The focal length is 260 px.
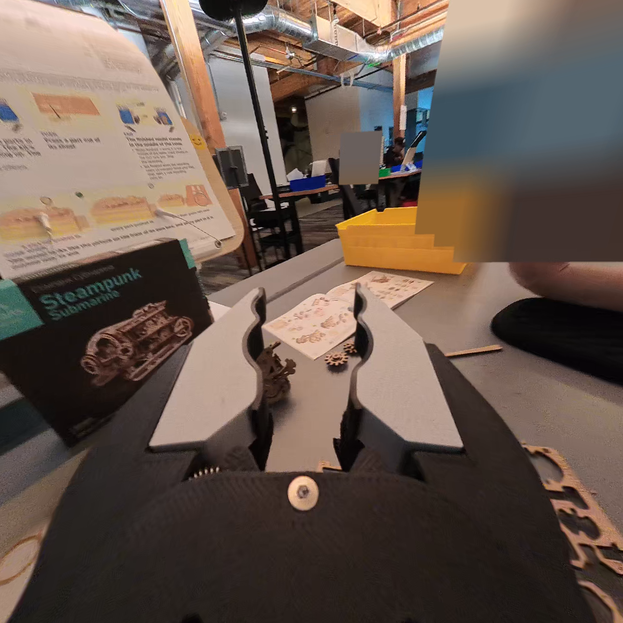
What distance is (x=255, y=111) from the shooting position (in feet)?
5.814

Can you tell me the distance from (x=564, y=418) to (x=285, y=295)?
443mm

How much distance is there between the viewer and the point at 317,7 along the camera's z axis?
158.18 inches

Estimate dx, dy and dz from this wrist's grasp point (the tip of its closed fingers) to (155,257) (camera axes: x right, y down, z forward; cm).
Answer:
(-18.0, -4.8, 15.0)

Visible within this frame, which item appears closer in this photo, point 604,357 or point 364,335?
point 364,335

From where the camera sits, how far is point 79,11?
1.266 ft

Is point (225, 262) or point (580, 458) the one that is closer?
point (580, 458)

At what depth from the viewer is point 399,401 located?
0.237ft

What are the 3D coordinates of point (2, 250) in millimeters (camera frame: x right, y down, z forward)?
(-326, -64, 275)

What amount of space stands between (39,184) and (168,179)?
14.7 cm

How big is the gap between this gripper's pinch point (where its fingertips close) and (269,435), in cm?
17.0

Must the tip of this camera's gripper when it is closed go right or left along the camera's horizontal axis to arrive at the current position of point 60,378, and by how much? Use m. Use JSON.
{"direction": "left", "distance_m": 0.243}

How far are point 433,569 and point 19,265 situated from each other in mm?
420

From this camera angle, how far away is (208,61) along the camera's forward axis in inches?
166.59

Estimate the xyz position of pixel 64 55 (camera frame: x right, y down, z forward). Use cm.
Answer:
(-31.8, -33.0, 33.7)

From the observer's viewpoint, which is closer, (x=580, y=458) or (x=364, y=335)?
(x=364, y=335)

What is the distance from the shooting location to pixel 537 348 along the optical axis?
0.958 ft

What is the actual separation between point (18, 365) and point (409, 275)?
580 mm

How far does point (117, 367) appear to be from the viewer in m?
0.292

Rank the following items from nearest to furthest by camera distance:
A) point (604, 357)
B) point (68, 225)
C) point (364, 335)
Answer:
point (364, 335) → point (604, 357) → point (68, 225)

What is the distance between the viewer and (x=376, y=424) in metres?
0.067

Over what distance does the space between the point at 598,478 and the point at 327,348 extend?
26.1cm

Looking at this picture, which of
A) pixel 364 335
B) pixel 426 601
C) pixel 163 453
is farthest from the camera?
pixel 364 335

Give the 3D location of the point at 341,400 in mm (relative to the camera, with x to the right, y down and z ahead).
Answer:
(32, 95, 278)

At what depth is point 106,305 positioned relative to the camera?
0.273 meters

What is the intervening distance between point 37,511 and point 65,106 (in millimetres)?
442

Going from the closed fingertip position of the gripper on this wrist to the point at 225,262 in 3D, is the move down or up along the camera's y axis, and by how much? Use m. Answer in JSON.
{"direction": "up", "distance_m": 0.687}
